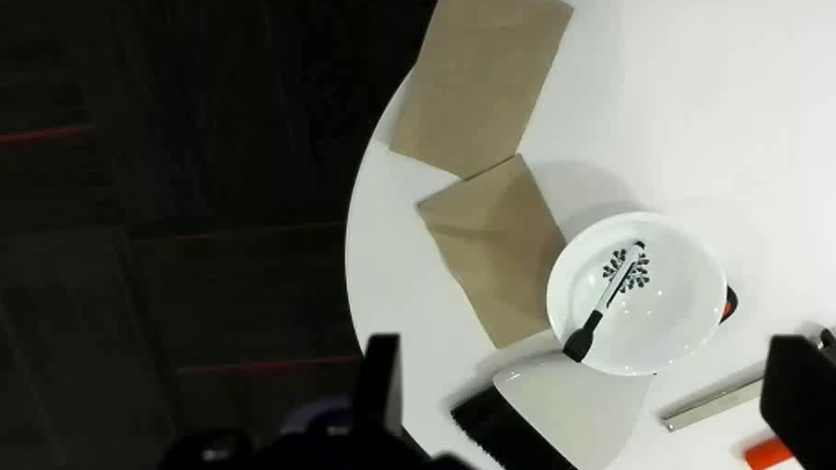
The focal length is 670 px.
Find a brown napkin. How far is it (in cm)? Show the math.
Position in the image: (499, 23)
Edge pixels: (419, 53), (536, 99)
Size in the image = √((536 − 419)² + (99 − 53)²) = 126 px
Actual size ≈ 10.4 cm
Distance from the camera = focal length × actual size / size in the image = 670 × 10.4 / 126 = 55.3 cm
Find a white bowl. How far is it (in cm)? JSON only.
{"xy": [663, 317], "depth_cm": 60.9}
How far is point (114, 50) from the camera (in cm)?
127.0
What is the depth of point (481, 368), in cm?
66.7
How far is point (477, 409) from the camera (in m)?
0.679
